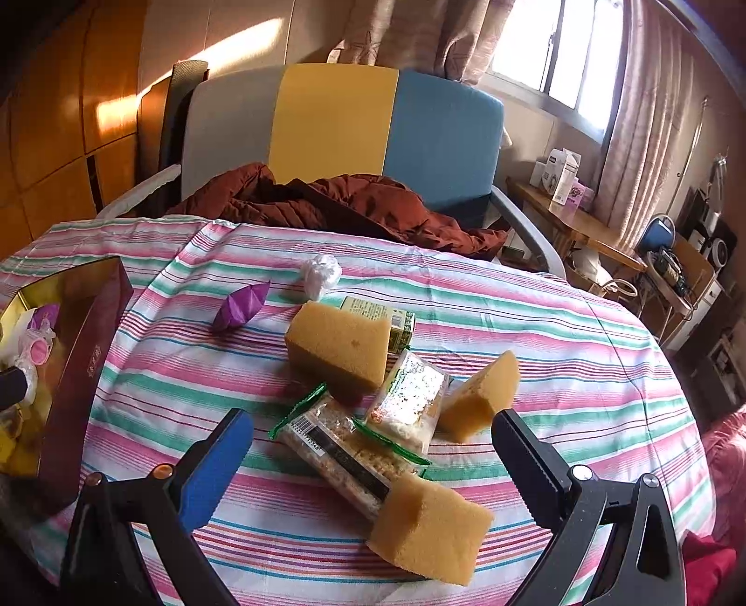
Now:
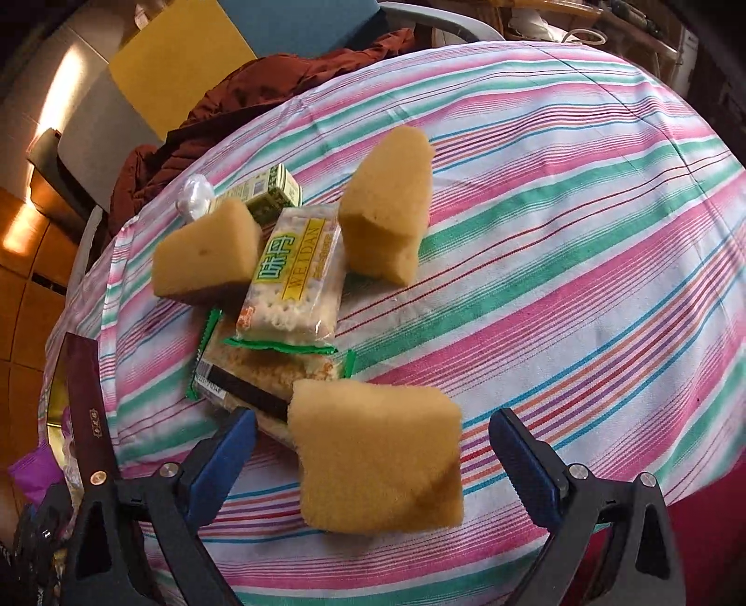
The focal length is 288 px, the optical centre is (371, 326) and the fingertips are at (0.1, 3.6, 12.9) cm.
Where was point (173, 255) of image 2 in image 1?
[328, 325]
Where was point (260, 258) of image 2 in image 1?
[388, 375]
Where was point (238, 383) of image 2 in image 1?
[339, 451]
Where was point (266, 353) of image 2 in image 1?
[377, 443]
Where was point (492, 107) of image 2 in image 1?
[542, 346]
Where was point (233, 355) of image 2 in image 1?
[337, 429]
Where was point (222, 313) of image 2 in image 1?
[331, 391]
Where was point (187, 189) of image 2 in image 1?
[328, 268]
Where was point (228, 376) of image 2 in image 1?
[331, 442]
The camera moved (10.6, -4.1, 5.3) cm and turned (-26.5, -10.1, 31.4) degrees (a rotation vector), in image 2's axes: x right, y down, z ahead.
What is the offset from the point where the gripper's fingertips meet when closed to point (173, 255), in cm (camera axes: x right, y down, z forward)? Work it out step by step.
In image 1: (328, 325)
Lens distortion: too large to triangulate
Depth ≈ 15.1 cm
Right of the camera ≈ -13.0 cm
Down from the camera ≈ -4.7 cm
Offset = (right, down, depth) - fingertips = (-13.0, -4.7, 15.1) - (0.1, 3.6, 12.9) = (-13.1, -8.3, 2.2) cm
Between the fingers? no
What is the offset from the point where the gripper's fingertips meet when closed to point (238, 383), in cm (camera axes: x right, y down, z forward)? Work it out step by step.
In image 1: (339, 451)
Lens distortion: too large to triangulate
Depth ≈ 14.1 cm
Right of the camera ≈ -7.2 cm
Down from the camera ≈ 3.1 cm
Offset = (right, down, depth) - fingertips = (-7.2, 3.1, 14.1) - (0.1, 3.6, 12.9) = (-7.3, -0.5, 1.2) cm
Between the fingers? no
